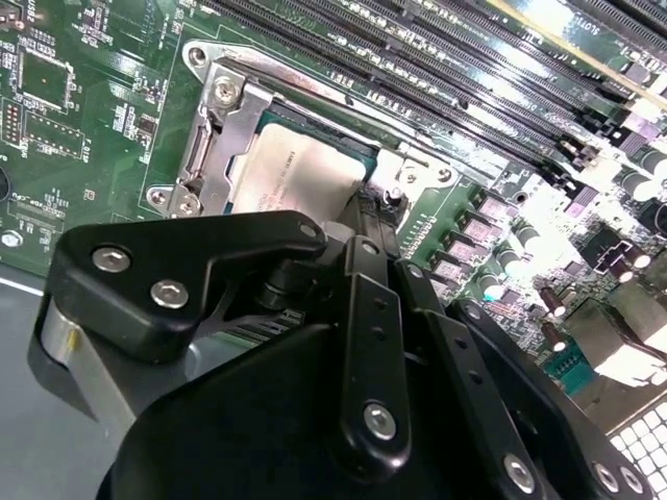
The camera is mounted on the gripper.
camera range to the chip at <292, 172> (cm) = 14.6
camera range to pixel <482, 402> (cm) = 7.6
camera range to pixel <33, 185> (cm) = 16.0
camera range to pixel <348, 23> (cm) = 12.5
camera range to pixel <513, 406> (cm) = 9.6
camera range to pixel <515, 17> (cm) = 12.3
